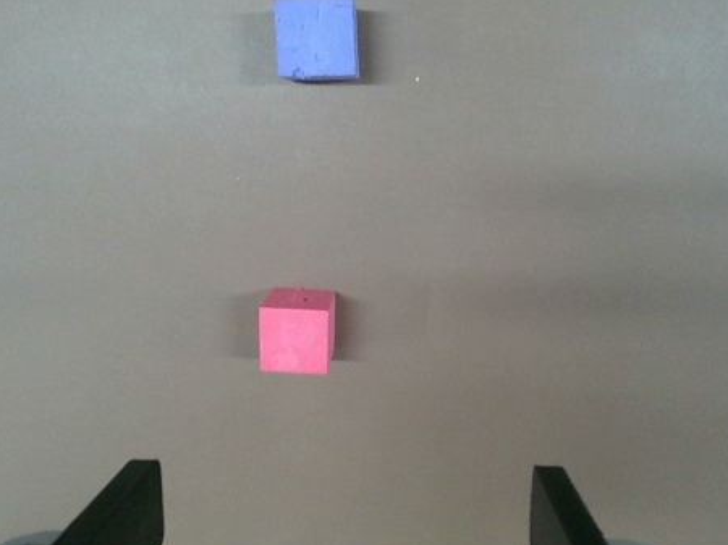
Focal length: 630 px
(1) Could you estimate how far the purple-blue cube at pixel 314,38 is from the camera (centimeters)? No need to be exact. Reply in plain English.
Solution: The depth of the purple-blue cube at pixel 314,38 is 48 centimeters.
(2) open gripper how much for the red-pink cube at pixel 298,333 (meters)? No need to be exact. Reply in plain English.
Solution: Measured across, the red-pink cube at pixel 298,333 comes to 0.07 meters.
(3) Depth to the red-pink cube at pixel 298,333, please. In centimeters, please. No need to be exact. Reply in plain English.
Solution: The red-pink cube at pixel 298,333 appears at a camera distance of 54 centimeters.
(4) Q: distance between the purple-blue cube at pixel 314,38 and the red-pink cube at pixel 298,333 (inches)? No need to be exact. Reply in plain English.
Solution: The direct distance between the purple-blue cube at pixel 314,38 and the red-pink cube at pixel 298,333 works out to 10 inches.
